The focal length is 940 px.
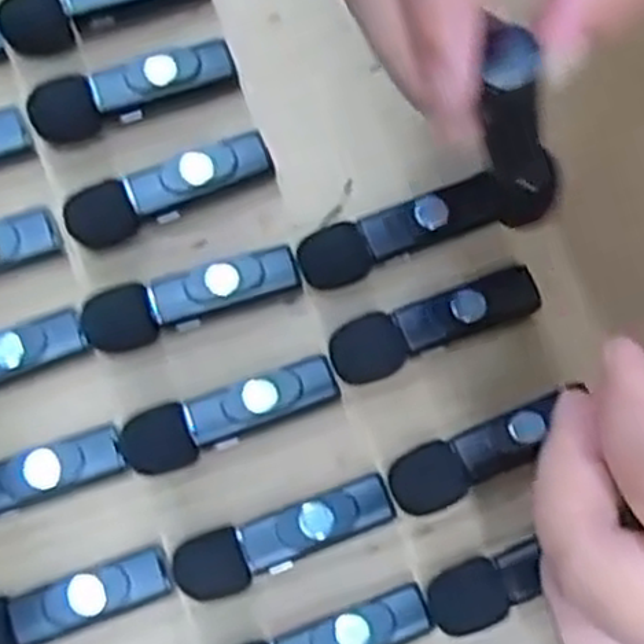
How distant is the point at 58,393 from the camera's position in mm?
294

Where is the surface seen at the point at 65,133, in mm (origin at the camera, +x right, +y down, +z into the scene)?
(-81, -59, 309)

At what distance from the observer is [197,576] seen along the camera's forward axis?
26.5 centimetres

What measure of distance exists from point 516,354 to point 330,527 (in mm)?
80

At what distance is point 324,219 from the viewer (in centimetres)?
30.7

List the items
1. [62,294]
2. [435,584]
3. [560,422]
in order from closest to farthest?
[560,422] → [435,584] → [62,294]

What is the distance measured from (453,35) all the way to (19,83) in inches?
7.27

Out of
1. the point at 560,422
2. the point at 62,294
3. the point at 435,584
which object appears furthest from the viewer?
the point at 62,294

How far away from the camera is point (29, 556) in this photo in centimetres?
27.9

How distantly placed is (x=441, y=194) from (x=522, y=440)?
7.9cm

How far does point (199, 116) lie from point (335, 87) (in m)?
0.045

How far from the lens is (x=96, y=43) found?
0.321 meters

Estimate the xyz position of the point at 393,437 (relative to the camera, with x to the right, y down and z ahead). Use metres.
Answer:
(0.022, 0.036, 0.287)

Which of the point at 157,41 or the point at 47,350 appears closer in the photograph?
the point at 47,350

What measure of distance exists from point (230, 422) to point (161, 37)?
137mm

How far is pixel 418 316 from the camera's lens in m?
0.282

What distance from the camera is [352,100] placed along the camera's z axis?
1.028 ft

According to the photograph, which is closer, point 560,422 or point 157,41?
point 560,422

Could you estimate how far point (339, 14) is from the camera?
0.323 metres

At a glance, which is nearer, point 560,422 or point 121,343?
point 560,422

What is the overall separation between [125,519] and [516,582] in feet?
0.386

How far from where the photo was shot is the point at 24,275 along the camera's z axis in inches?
11.87

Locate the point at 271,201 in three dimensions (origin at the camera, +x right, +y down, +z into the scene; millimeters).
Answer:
(-16, -38, 307)
